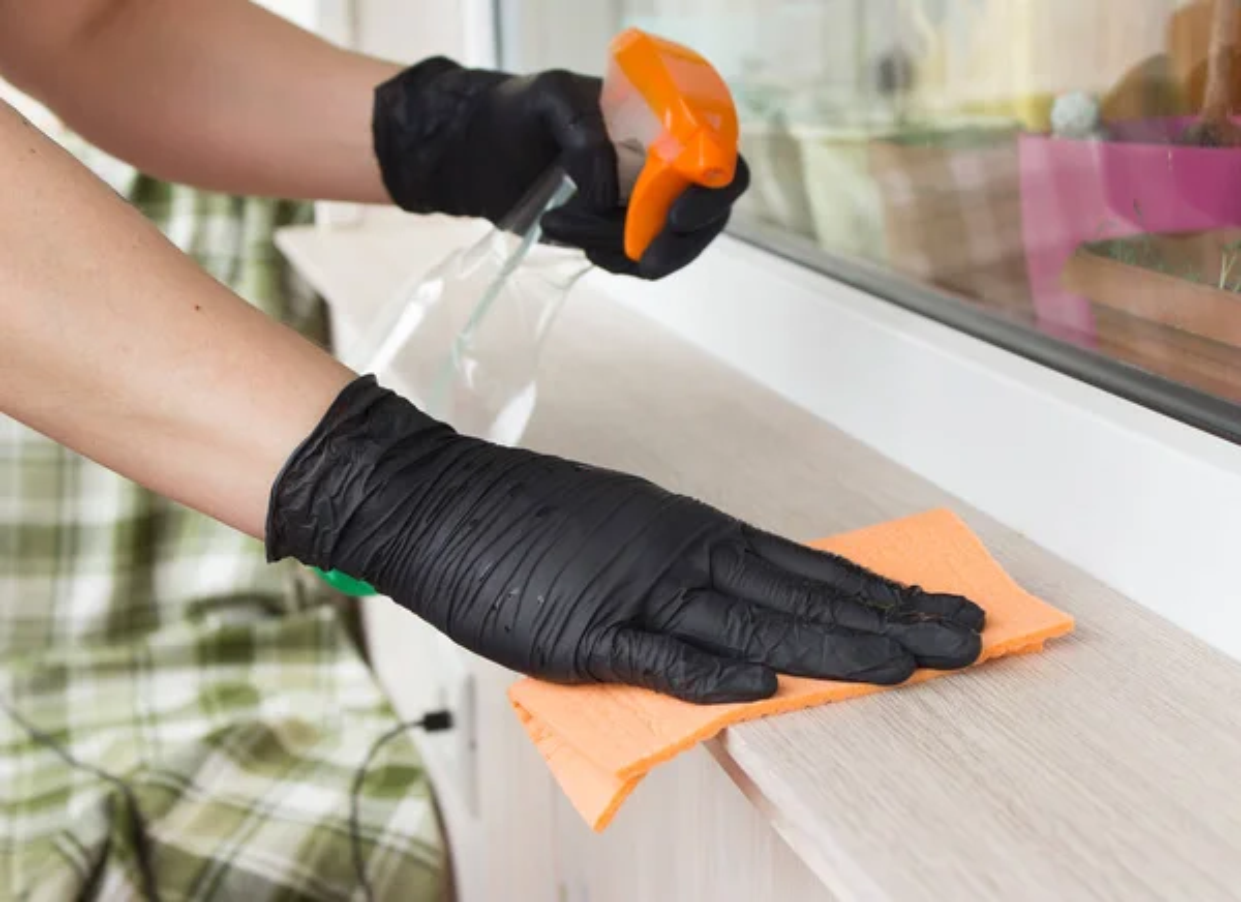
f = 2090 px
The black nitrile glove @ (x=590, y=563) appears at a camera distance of 0.570m.
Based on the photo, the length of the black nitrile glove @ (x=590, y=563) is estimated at 0.197m.
